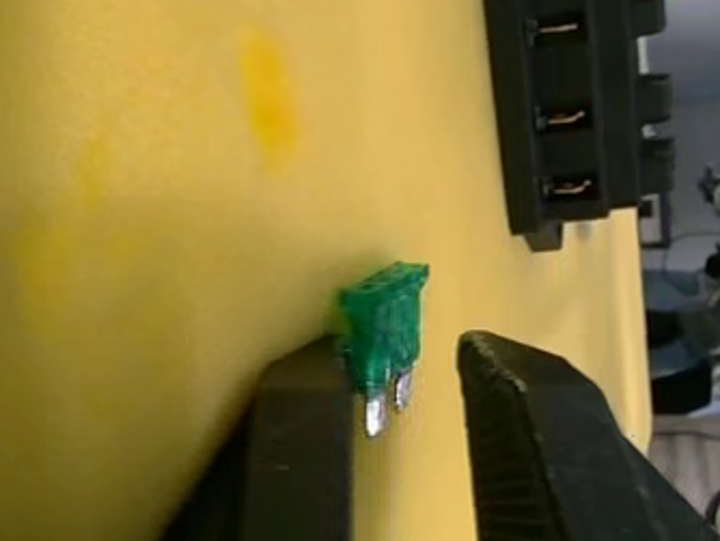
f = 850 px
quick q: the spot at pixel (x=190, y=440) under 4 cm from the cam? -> No.
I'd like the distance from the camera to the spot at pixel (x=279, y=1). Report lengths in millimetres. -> About 97 mm.
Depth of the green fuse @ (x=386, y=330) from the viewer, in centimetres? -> About 10.2 cm.
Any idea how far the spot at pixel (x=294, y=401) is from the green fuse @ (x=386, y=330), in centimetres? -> About 3.0 cm.
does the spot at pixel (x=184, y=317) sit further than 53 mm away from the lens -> Yes.
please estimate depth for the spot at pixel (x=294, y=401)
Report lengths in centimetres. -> About 7.4 cm.
